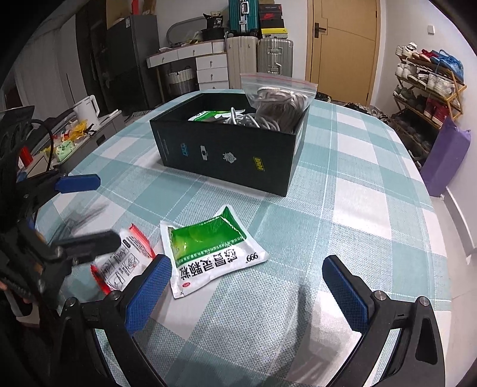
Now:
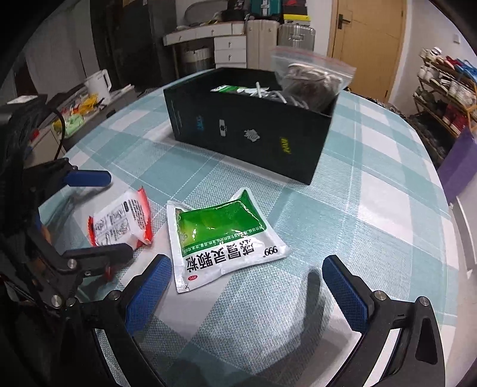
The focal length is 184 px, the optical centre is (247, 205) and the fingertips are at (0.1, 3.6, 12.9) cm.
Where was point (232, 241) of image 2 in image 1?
[217, 250]
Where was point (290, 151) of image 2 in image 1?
[263, 169]
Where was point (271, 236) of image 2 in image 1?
[251, 244]
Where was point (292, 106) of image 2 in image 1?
[261, 129]
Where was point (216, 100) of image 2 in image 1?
[196, 128]
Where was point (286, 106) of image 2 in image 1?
[255, 129]
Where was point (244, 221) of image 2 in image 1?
[227, 233]
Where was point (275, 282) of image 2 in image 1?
[258, 283]
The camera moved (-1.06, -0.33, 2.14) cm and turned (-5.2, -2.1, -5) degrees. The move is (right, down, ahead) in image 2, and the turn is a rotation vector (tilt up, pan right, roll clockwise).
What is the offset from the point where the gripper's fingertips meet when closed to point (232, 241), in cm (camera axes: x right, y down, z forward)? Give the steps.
Same point in image 1: (217, 250)
Lens distortion: small
Corrected for the turn = (217, 250) rotated by (5.2, 2.1, 5) degrees = (221, 230)
Disparity in x = 221 - 232 = -11 px
Pixels from centre = 221 - 247 = -26 px
Depth = (focal length · move right - pixels from centre · move ahead) / disparity = (184 · (-1.06) - (-26) · 2.14) / (-11) = (-195.04 - (-55.64)) / (-11) = -139.4 / (-11) = 12.7 cm
Right of the camera = (x - centre x) · depth / focal length = (232 - 247) · 12.7 / 184 = -1.0 cm
Down from the camera = (y - centre y) · depth / focal length = (241 - 205) · 12.7 / 184 = 2.5 cm
Offset = (right, down, depth) - fingertips = (-1.0, 2.5, 12.7) - (0.1, 3.6, 12.9) = (-1.1, -1.1, -0.2) cm
Would the fingertips close on that exact spot? maybe
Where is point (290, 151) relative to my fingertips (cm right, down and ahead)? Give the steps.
Same point in image 1: (263, 169)
Lens distortion: too large to triangulate
Depth by eye ≈ 15.3 cm
Right of the camera ≈ 3.7 cm
Down from the camera ≈ -4.7 cm
Offset = (right, down, depth) - fingertips = (3.7, -4.7, 15.3) - (0.1, 3.6, 12.9) = (3.6, -8.3, 2.4) cm
Would the fingertips close on that exact spot? no
